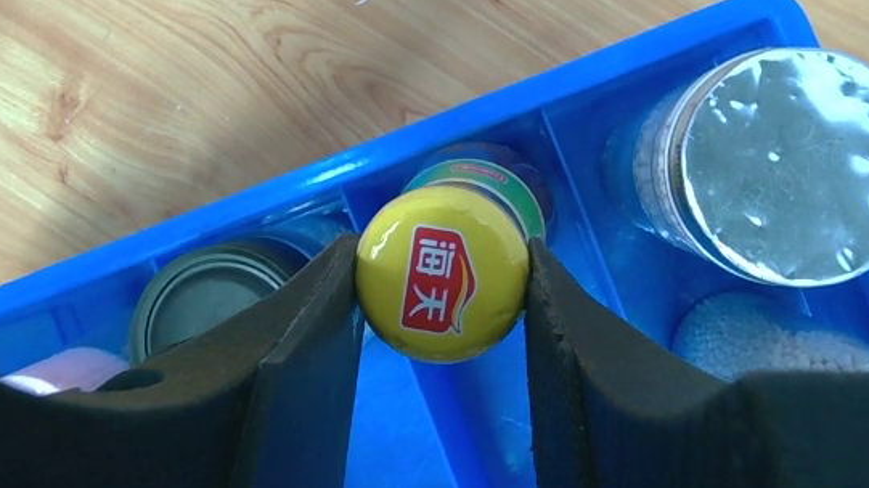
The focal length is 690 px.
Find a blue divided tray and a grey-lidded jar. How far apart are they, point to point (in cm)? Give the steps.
Blue divided tray: pixel (463, 475), depth ≈ 27.9 cm
Grey-lidded jar: pixel (771, 167), depth ≈ 16.0 cm
Offset across the image ≈ 14.6 cm
Depth offset = 27.9 - 16.0 = 11.9 cm
Total distance = √(offset across the image² + depth offset²) = √(14.6² + 11.9²) = 18.8 cm
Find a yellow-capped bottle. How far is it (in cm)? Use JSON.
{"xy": [444, 236], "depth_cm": 12.6}
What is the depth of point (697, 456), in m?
0.039
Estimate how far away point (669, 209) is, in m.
0.178
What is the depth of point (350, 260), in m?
0.127
